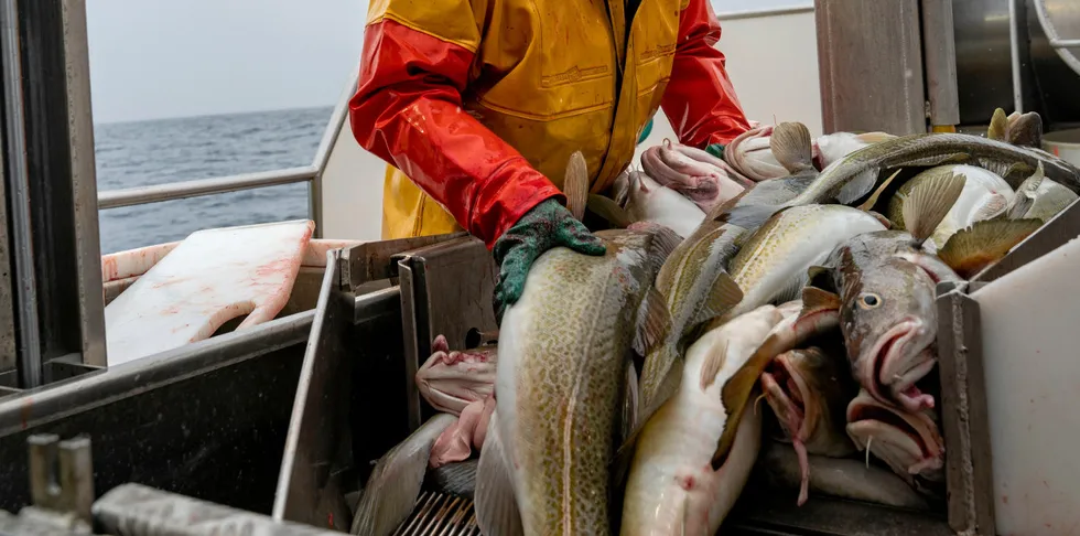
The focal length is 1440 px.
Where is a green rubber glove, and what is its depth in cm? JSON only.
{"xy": [535, 244], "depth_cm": 200.5}
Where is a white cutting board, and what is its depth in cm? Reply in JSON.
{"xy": [206, 288], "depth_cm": 292.3}
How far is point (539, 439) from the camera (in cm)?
175.2
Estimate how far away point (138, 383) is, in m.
1.91
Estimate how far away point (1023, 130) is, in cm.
241.5
